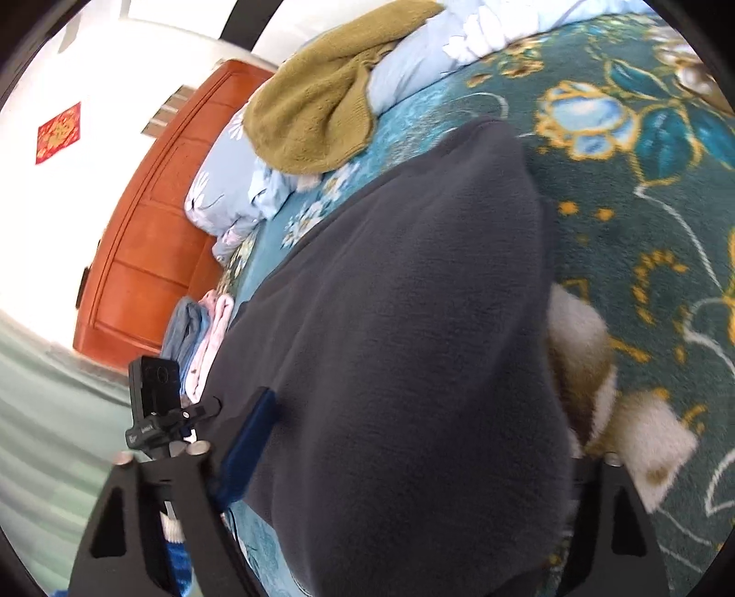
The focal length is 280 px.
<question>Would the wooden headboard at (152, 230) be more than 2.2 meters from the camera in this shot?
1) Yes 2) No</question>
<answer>2</answer>
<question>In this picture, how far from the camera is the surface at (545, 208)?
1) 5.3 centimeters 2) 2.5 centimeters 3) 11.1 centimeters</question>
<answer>3</answer>
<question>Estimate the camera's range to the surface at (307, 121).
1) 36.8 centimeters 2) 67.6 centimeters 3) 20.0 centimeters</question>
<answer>1</answer>
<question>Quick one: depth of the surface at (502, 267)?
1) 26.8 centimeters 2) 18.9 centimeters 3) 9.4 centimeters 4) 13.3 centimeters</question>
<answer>3</answer>
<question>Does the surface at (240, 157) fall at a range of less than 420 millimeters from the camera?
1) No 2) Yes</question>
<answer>1</answer>
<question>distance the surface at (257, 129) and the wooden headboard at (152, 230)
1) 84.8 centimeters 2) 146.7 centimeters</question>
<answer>1</answer>
